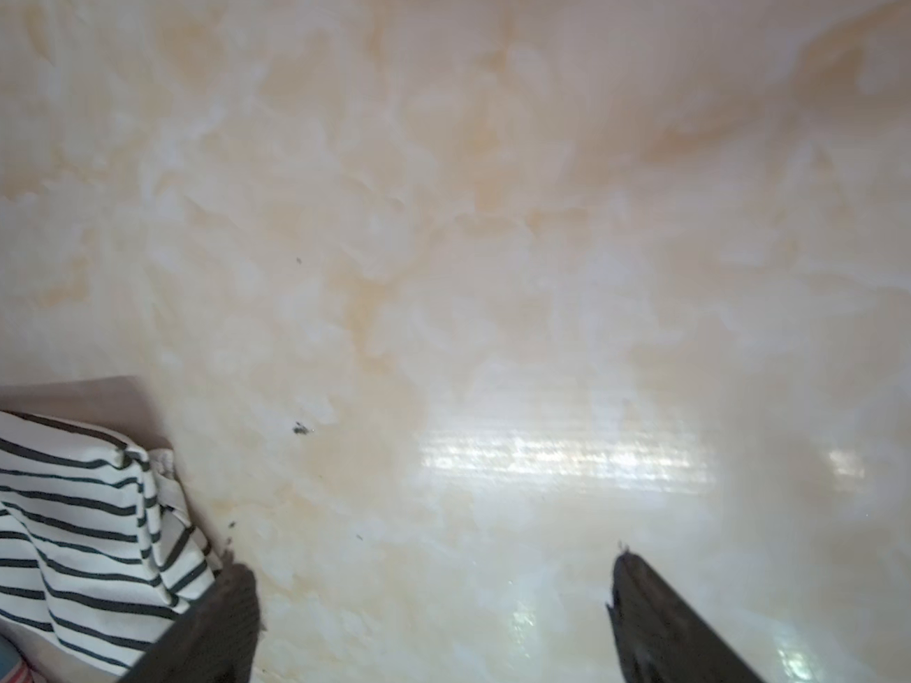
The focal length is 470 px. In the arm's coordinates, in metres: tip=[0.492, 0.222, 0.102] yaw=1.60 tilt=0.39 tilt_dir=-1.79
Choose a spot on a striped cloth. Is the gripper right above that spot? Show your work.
Striped cloth: at (96, 560)
Where the gripper would land: (517, 379)
Gap right in the image ≈ -0.244 m
Gap up in the image ≈ -0.153 m
Image right, in the arm's axes = (cos(yaw), sin(yaw)) = (cos(1.60), sin(1.60)) = (-0.029, 1.000)
Image up, in the arm's axes = (-sin(yaw), cos(yaw)) = (-1.000, -0.029)
Move = gap right * image right + gap up * image up = -0.244 * (-0.029, 1.000) + (-0.153) * (-1.000, -0.029) = (0.160, -0.240) m
Target = tip + move = (0.492, 0.222) + (0.160, -0.240) = (0.652, -0.018) m
Length of the move = sqrt(0.160^2 + (-0.240)^2) = 0.288 m
Lined up (within 0.02 m)? 0.288 >= 0.02, so no
